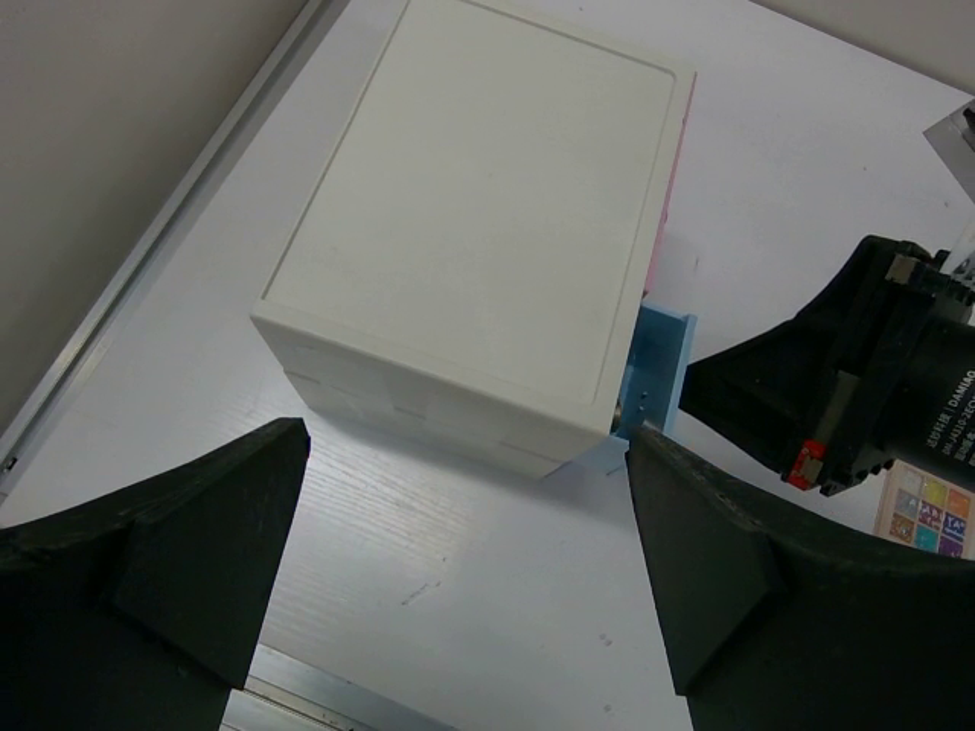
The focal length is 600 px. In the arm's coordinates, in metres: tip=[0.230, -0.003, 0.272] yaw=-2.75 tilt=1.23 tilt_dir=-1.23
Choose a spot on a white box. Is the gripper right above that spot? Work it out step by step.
White box: pixel (448, 303)
Going straight down, the gripper lands at: (423, 528)
Offset right in the picture ≈ 0.002 m
Offset up in the picture ≈ 0.087 m
Picture right, in the arm's axes = (cos(yaw), sin(yaw)) = (cos(-2.75), sin(-2.75)) = (-0.924, -0.382)
Picture up, in the arm's axes = (-sin(yaw), cos(yaw)) = (0.382, -0.924)
Move = offset right × picture right + offset up × picture up = 0.002 × (-0.924, -0.382) + 0.087 × (0.382, -0.924) = (0.031, -0.081) m
New position = tip + move = (0.230, -0.003) + (0.031, -0.081) = (0.261, -0.084) m
Length of the move = √(0.031² + (-0.081)²) = 0.087 m
Lined up (within 0.02 m)? 0.087 ≥ 0.02, so no
